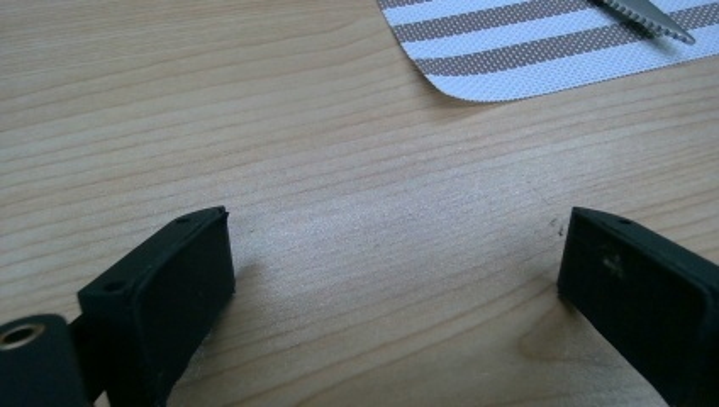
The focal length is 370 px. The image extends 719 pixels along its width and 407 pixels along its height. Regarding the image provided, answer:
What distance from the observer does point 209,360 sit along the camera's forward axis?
9.1 centimetres

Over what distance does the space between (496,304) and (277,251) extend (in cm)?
6.1

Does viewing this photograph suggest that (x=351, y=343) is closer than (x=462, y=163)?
Yes

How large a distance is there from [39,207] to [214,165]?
52mm

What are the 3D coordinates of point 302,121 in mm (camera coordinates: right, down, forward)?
(-19, -28, 124)

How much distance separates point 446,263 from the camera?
0.335ft

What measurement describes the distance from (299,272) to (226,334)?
24 millimetres

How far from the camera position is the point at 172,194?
11.1 centimetres

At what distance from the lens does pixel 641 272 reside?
0.07 m

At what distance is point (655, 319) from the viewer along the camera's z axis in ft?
0.21

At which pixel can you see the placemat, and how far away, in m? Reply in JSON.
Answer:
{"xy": [543, 51], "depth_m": 0.139}

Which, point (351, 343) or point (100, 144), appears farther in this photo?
point (100, 144)

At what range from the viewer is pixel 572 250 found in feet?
0.28

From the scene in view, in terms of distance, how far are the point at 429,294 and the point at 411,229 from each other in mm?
19

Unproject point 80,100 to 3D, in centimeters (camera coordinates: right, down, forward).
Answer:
(-9.8, -3.6, 12.8)

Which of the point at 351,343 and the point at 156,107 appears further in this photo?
the point at 156,107

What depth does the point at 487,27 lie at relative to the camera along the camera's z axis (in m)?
0.14

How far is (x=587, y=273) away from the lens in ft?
0.26
